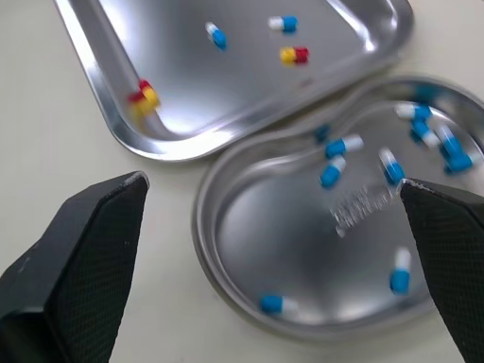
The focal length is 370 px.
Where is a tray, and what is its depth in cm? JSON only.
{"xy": [131, 36], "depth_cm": 28.7}
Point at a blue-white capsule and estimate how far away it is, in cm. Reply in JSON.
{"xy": [401, 273], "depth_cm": 18.1}
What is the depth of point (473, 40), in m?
0.259
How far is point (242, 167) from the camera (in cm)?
21.3
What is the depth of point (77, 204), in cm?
7.3
